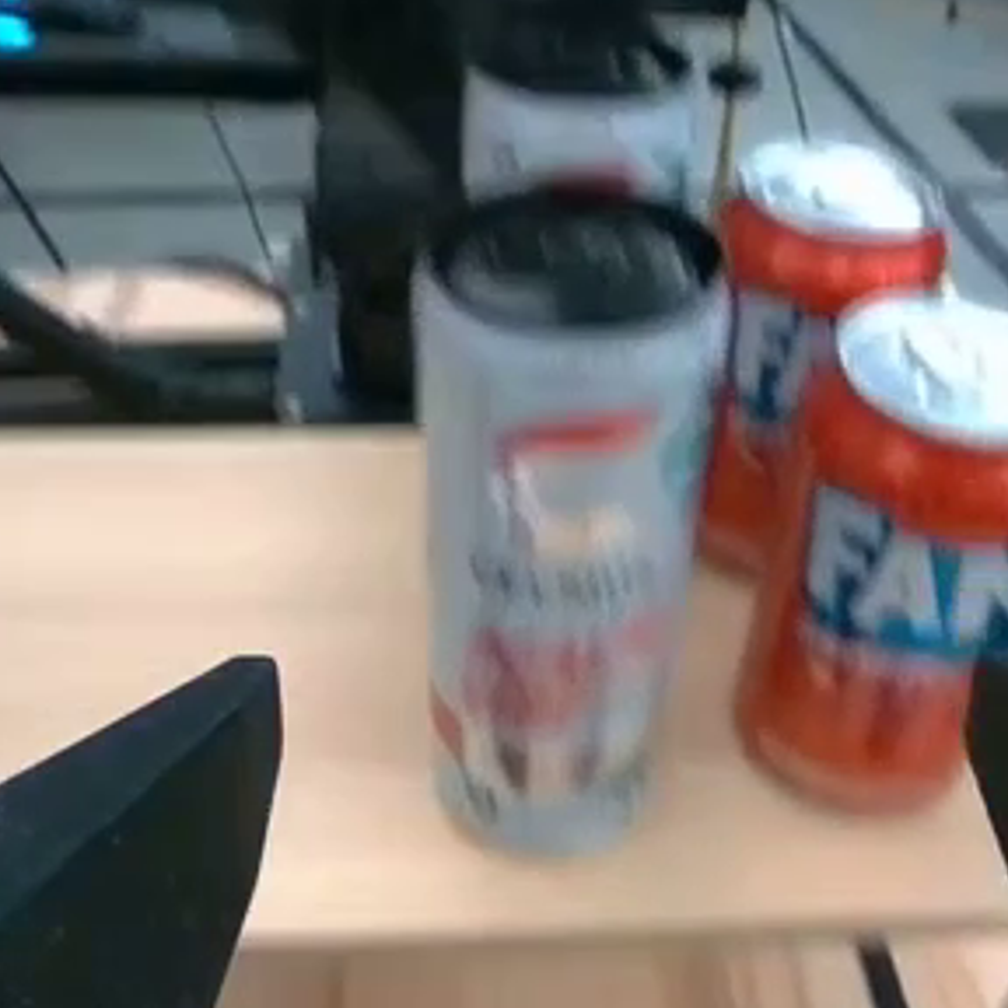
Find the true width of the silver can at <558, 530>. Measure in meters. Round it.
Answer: 0.05 m
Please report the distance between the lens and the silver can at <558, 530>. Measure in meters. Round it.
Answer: 0.22 m
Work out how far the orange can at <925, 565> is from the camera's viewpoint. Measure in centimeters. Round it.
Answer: 24 cm
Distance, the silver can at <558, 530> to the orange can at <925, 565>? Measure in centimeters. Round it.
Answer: 8 cm
